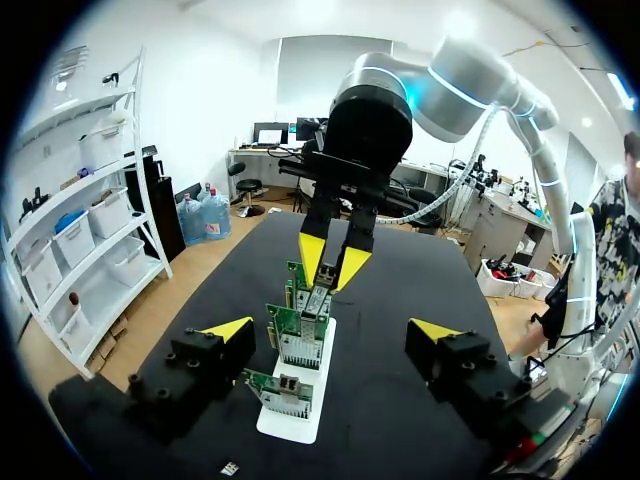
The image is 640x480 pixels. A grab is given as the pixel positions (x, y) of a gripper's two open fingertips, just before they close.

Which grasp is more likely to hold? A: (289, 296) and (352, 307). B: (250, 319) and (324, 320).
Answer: A

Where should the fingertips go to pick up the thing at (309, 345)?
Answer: [[285, 298], [351, 325]]

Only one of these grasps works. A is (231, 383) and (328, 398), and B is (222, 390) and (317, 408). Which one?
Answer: A

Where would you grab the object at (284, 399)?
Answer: [[233, 380], [326, 394]]

